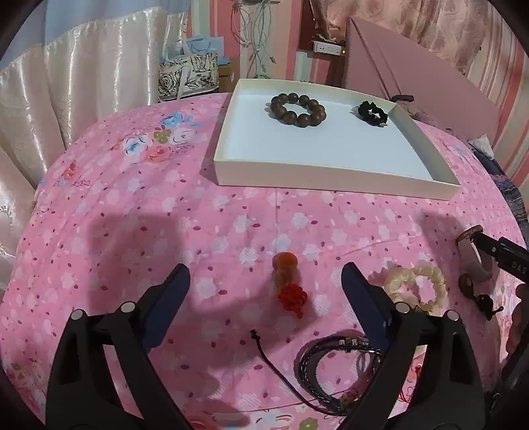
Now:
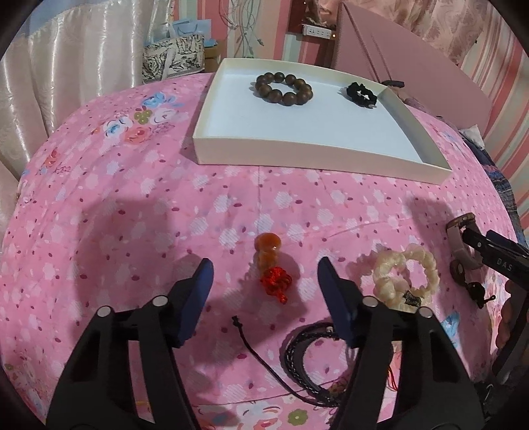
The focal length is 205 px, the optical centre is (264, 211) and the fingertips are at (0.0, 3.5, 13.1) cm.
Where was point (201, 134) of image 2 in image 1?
[221, 157]
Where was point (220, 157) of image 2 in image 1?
[239, 179]
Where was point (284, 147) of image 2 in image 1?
[300, 169]
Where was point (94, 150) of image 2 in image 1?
[114, 166]
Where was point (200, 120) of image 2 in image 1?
[219, 143]
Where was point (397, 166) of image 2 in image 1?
[408, 184]
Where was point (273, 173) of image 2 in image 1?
[290, 195]
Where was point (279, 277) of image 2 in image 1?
[296, 294]
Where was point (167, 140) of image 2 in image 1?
[187, 160]
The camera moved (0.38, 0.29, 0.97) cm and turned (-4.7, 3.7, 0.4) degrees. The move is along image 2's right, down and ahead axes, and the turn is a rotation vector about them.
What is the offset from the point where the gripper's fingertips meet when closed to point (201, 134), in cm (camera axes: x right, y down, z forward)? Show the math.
Same point in image 1: (221, 157)
Lens distortion: small
Corrected for the turn = (221, 157) rotated by (4.7, -3.7, -0.4) degrees = (205, 138)
Disparity in x = 205 − 201 = 4 px, too small to triangulate
Estimated depth ≈ 18.3 cm
Right of the camera ≈ -6.1 cm
Down from the camera ≈ -7.4 cm
From the fingertips = (right, down, depth) − fingertips = (-6.1, -7.4, 18.3) − (0.0, 3.5, 13.1) = (-6.1, -10.9, 5.2) cm
Between the fingers? no
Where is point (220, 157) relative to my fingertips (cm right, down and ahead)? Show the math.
Same point in image 1: (239, 179)
Lens distortion: small
Corrected for the turn = (239, 179) rotated by (4.7, -3.7, -0.4) degrees = (225, 161)
Disparity in x = 225 − 220 = 5 px, too small to triangulate
Estimated depth ≈ 17.9 cm
Right of the camera ≈ -3.9 cm
Down from the camera ≈ -4.9 cm
From the fingertips = (right, down, depth) − fingertips = (-3.9, -4.9, 17.9) − (0.0, 3.5, 13.1) = (-3.9, -8.4, 4.8) cm
Between the fingers? no
